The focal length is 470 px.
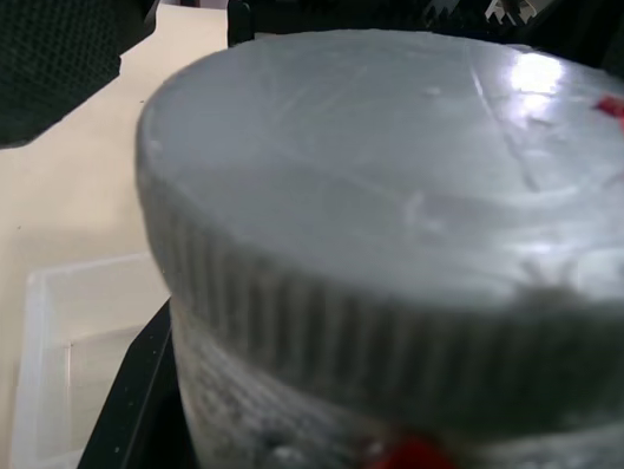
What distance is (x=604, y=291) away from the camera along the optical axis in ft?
0.168

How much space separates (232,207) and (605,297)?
0.044 m

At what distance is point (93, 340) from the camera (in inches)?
9.06

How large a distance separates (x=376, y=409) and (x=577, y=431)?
0.087ft

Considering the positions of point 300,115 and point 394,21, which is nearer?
point 300,115

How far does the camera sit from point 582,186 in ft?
0.200

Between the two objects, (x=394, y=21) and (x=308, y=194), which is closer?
(x=308, y=194)

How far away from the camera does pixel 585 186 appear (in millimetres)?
61

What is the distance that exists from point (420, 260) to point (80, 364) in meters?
0.214

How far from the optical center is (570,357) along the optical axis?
5.3 centimetres

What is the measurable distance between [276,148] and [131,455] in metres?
0.048

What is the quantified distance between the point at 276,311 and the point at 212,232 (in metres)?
0.013

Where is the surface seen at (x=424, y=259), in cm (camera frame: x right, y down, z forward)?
(1.3, 0.3, 5.3)

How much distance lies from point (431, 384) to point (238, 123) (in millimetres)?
46

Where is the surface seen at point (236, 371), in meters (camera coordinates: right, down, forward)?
(-0.011, 0.020, 0.070)

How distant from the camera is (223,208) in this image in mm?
59

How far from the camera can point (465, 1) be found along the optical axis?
0.375 feet

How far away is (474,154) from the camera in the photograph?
6.5 centimetres

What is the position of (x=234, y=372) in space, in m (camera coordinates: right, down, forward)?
(-0.012, 0.021, 0.070)

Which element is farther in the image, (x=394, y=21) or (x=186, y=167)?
(x=394, y=21)

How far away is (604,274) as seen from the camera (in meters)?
0.052
